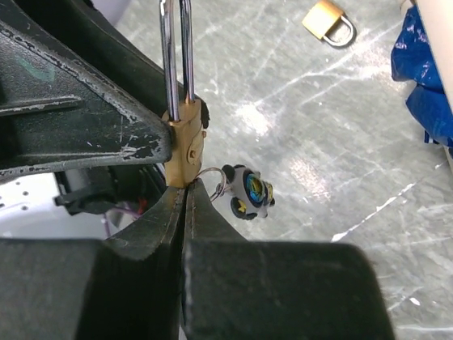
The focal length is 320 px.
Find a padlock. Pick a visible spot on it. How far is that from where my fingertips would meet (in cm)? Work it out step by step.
Where the fingertips would meet: at (188, 183), depth: about 14.9 cm
Padlock: at (326, 14), depth: about 35.4 cm
Forward = object depth - fingertip depth = 35.4 - 14.9 = 20.5 cm
Right of the fingertips: about 14.7 cm
Down from the fingertips: about -16.4 cm
Distance = sqrt(forward^2 + right^2 + down^2) = sqrt(20.5^2 + 14.7^2 + (-16.4)^2) = 30.1 cm
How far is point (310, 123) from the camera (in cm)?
37.3
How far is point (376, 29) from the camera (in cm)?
33.4
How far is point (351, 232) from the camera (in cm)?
34.3
